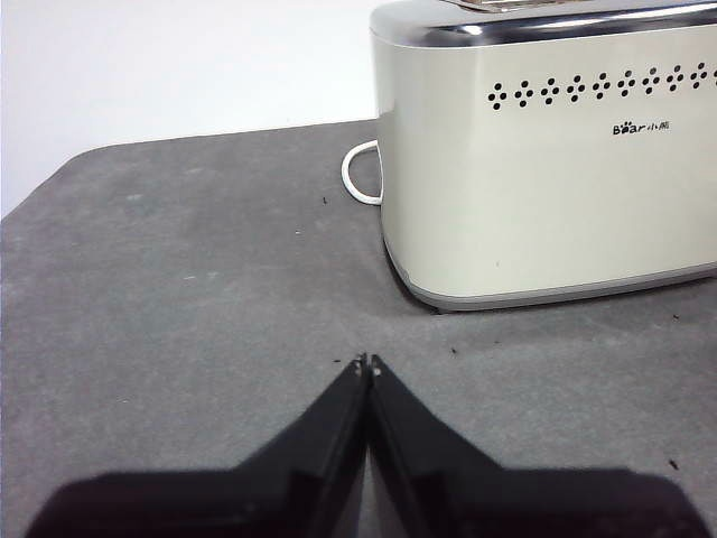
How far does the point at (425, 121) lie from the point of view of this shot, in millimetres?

I'd say 275 millimetres.

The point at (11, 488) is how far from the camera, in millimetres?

Around 260 millimetres.

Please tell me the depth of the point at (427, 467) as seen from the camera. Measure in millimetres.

About 78 millimetres.

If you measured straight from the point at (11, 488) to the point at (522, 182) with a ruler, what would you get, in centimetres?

The distance is about 31.4 centimetres.

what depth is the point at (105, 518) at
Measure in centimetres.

Somewhere near 5.2 centimetres.

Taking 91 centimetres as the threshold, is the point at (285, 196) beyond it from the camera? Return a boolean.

false

